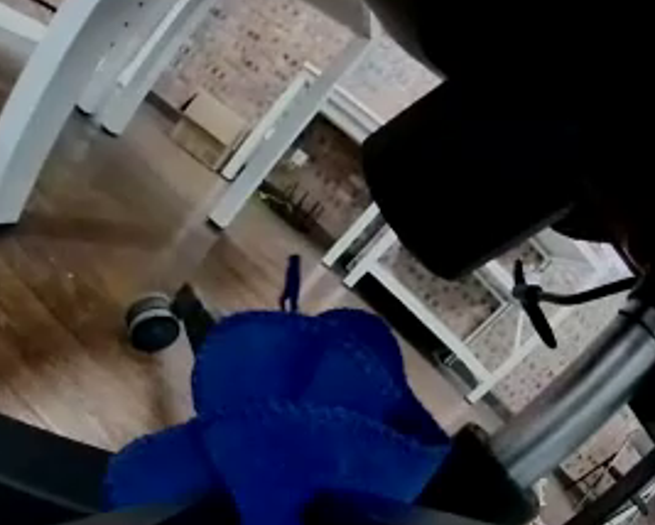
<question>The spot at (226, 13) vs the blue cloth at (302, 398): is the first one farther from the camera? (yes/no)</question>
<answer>Yes.</answer>
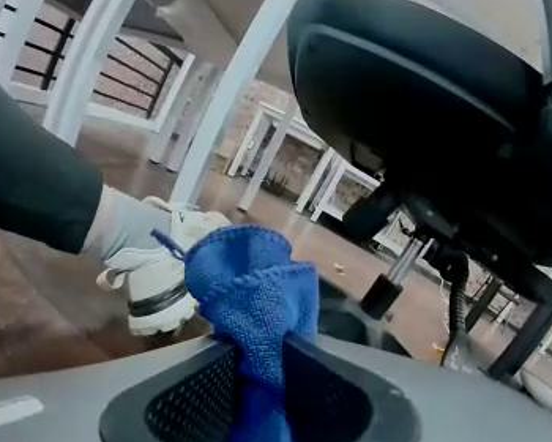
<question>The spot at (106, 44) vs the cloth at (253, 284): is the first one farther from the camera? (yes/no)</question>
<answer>Yes.</answer>
